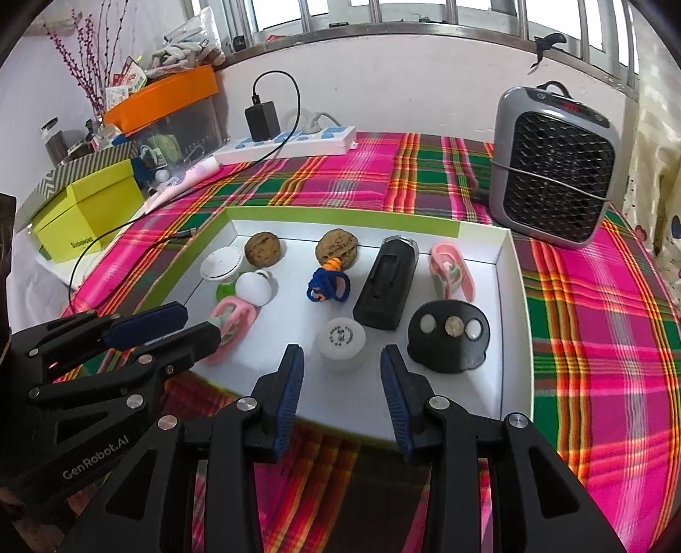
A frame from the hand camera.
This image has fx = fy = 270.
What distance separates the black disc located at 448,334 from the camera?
roughly 13.0 cm
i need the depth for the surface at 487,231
roughly 16.5 cm
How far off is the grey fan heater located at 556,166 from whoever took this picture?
roughly 14.3 cm
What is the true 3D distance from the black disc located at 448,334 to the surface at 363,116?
roughly 48.3 cm
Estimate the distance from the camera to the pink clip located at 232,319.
roughly 16.0 cm
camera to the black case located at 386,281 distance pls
roughly 16.1 cm
